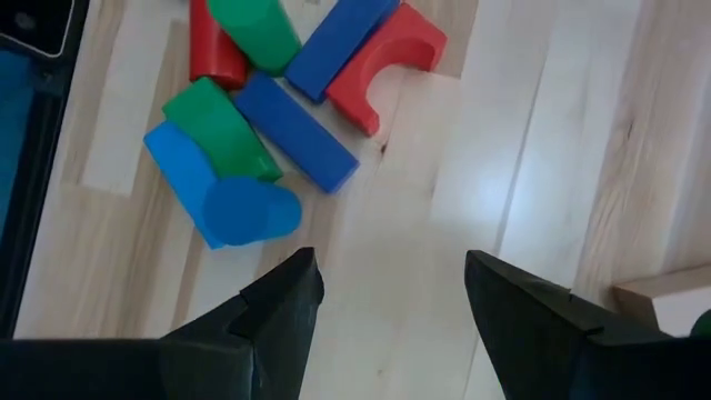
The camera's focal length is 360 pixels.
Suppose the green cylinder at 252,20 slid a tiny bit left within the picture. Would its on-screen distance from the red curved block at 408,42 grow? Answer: yes
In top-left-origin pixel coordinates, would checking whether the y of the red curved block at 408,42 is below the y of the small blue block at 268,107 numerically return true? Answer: yes
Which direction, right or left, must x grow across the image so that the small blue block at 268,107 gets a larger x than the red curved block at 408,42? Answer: left
